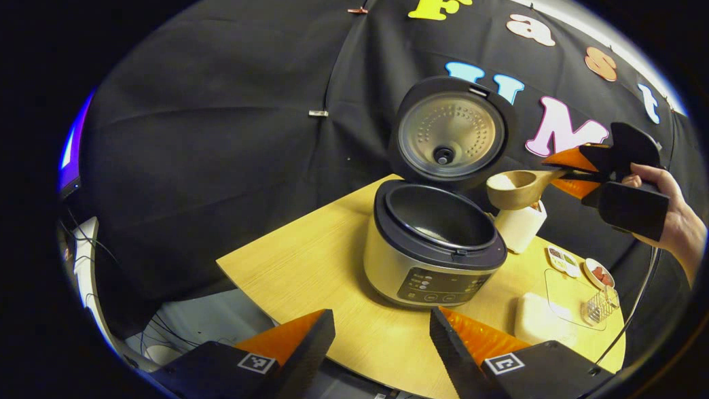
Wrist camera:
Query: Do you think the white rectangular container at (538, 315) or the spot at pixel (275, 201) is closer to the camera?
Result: the white rectangular container at (538, 315)
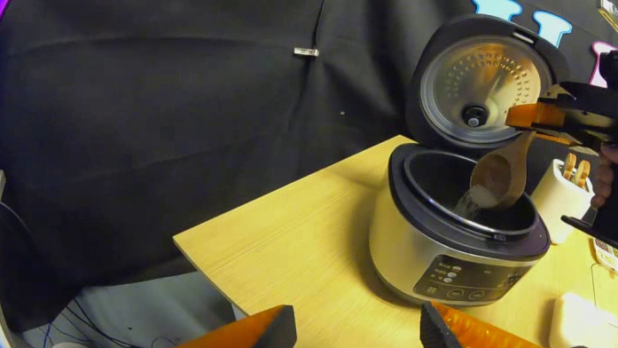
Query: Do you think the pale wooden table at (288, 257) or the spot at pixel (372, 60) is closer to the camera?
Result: the pale wooden table at (288, 257)
